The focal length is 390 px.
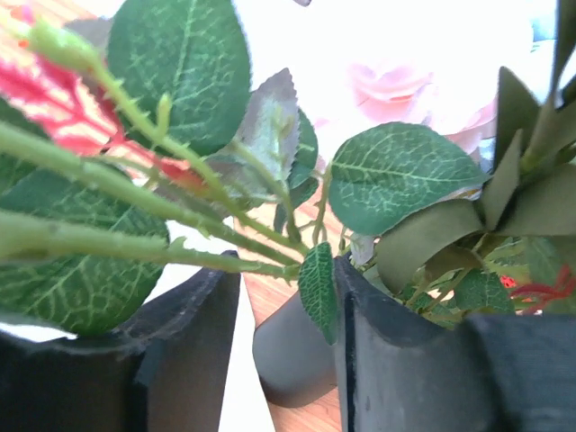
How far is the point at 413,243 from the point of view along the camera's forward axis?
0.298 ft

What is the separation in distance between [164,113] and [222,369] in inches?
3.18

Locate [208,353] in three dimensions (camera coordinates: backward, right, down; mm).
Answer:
(-101, -21, 36)

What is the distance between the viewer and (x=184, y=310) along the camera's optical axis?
0.295ft

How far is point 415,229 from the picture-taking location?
0.091 m

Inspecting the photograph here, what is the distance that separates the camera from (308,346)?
312mm

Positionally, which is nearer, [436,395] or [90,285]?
[436,395]

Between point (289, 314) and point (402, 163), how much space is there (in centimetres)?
25.5

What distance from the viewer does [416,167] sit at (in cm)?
9.3

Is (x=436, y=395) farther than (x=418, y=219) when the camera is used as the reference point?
No

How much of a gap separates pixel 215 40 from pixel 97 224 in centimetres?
4.1

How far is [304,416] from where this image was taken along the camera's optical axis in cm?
40.9

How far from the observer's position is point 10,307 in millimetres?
66

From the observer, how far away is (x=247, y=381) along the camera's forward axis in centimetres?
38.7

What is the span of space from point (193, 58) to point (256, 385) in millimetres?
359

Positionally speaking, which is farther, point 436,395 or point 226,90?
point 226,90

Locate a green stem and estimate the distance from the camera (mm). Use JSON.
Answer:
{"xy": [101, 238], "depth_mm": 69}

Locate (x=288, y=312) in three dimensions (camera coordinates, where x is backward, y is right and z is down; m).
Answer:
(-0.332, 0.001, 0.083)
